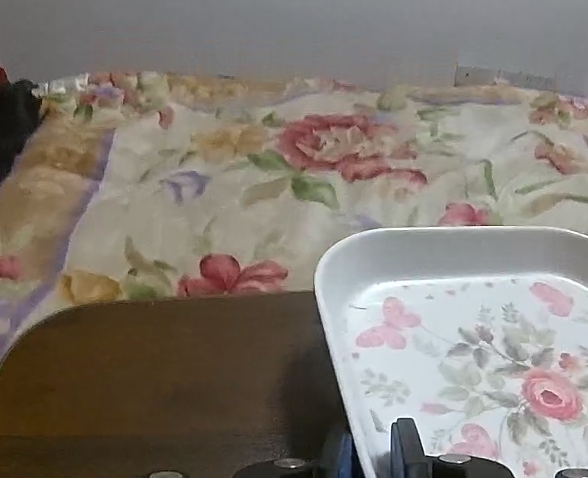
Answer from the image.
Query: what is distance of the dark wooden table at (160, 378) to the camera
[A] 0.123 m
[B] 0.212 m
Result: [B] 0.212 m
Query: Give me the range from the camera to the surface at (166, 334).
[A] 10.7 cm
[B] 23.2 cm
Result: [B] 23.2 cm
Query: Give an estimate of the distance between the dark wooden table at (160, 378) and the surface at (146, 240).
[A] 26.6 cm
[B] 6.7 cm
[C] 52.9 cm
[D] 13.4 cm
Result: [C] 52.9 cm
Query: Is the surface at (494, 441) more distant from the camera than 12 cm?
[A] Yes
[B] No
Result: [A] Yes
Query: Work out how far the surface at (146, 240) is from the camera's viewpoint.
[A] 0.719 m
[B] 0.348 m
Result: [A] 0.719 m
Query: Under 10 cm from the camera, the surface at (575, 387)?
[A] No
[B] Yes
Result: [A] No
